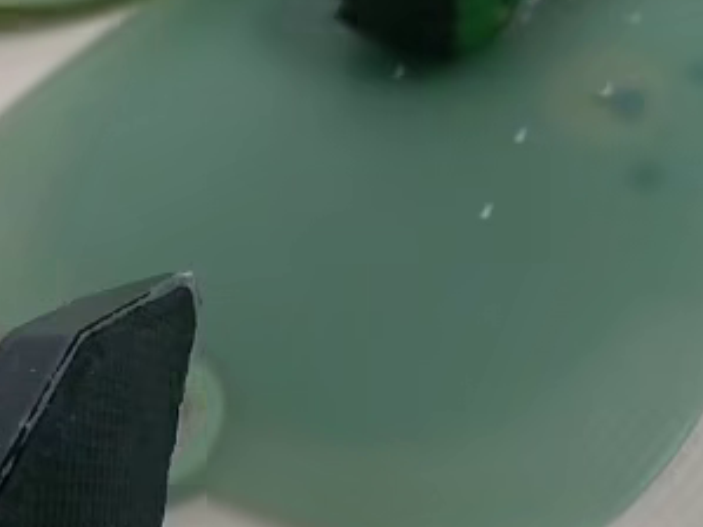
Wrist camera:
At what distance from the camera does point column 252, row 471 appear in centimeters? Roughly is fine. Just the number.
20
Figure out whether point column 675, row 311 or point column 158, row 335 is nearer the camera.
point column 158, row 335
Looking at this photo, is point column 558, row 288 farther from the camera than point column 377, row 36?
no
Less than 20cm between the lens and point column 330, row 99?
no
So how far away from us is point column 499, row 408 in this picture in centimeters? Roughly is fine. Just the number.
20
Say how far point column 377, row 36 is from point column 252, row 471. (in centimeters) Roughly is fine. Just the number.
14
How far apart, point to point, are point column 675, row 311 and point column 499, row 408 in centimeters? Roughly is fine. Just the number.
5
